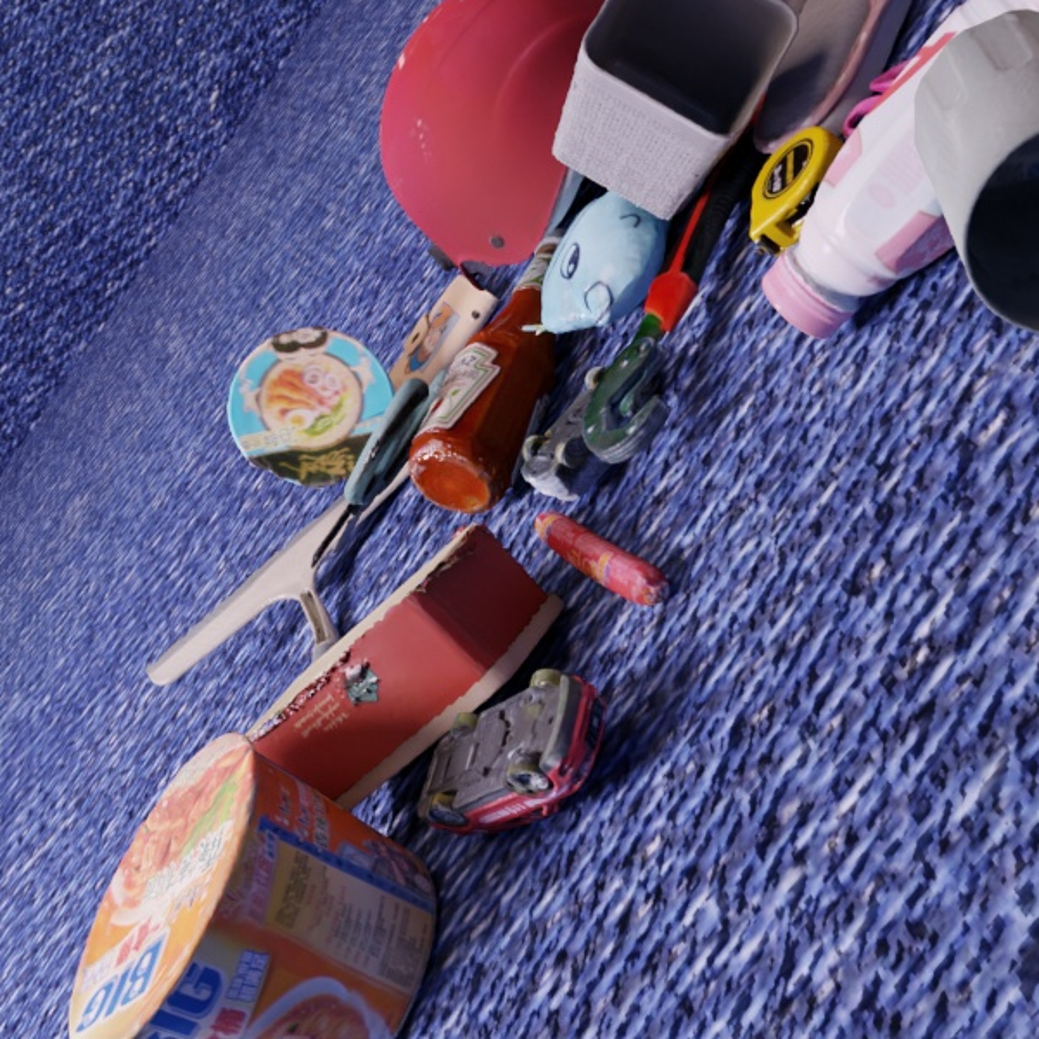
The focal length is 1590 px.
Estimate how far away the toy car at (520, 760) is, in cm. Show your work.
Endpoints: (422, 819), (601, 703)
Actual size ~ 9.2 cm
Size in the image = sqrt((601 - 422)**2 + (819 - 703)**2) = 213 px
Depth = focal length * actual size / size in the image = 1590 * 9.2 / 213 = 68.7 cm
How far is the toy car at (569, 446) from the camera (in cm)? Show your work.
Endpoints: (653, 395), (553, 499)
Actual size ~ 7.5 cm
Size in the image = sqrt((653 - 553)**2 + (499 - 395)**2) = 144 px
Depth = focal length * actual size / size in the image = 1590 * 7.5 / 144 = 82.8 cm
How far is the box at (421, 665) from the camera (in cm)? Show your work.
Endpoints: (293, 776), (526, 568)
Actual size ~ 15.4 cm
Size in the image = sqrt((526 - 293)**2 + (776 - 568)**2) = 312 px
Depth = focal length * actual size / size in the image = 1590 * 15.4 / 312 = 78.5 cm
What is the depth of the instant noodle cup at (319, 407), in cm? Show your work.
Endpoints: (343, 333), (265, 470)
Actual size ~ 11.1 cm
Size in the image = sqrt((343 - 265)**2 + (470 - 333)**2) = 158 px
Depth = focal length * actual size / size in the image = 1590 * 11.1 / 158 = 111.7 cm
